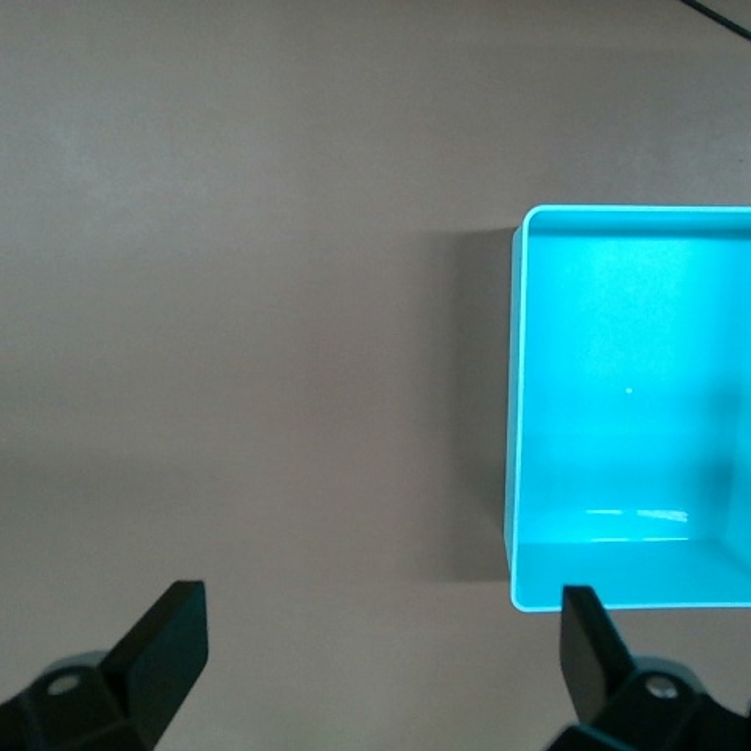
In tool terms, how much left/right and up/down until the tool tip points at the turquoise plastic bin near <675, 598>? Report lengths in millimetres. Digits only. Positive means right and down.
(217, 161)
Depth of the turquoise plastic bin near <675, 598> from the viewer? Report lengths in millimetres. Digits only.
498
